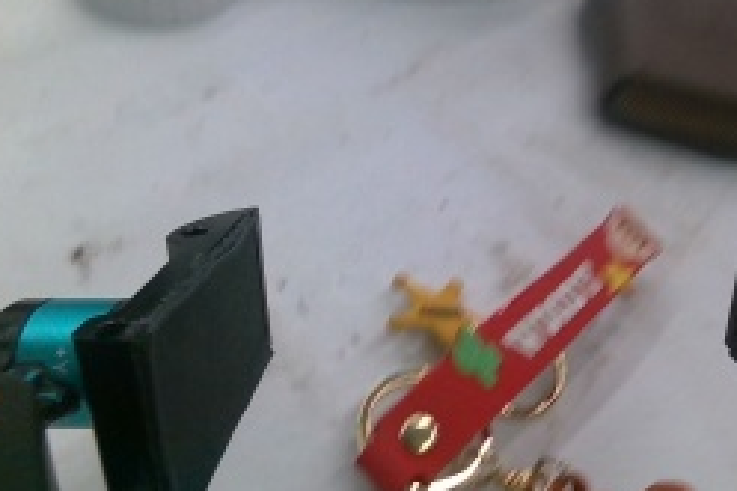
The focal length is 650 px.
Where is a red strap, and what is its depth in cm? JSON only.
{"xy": [500, 352], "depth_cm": 17.7}
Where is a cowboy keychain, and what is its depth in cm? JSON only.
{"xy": [426, 438], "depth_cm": 15.5}
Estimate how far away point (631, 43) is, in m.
0.29
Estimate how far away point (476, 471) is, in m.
0.16
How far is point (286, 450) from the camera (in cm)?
15.3
